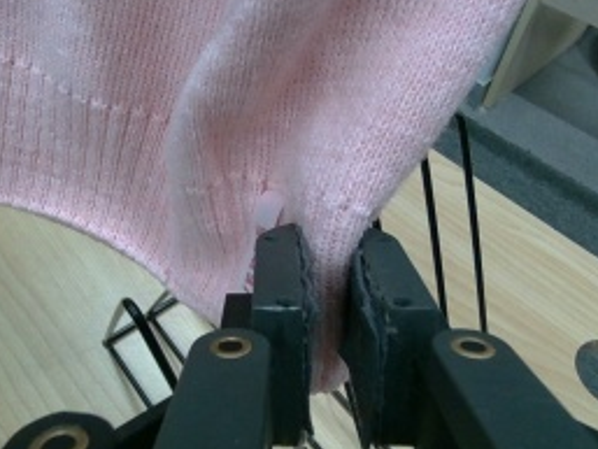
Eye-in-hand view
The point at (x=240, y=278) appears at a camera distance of 145 millimetres.
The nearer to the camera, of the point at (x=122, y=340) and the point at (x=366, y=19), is the point at (x=366, y=19).
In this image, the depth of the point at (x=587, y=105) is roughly 1508 millimetres.
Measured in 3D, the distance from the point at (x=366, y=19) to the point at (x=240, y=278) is 79 millimetres.
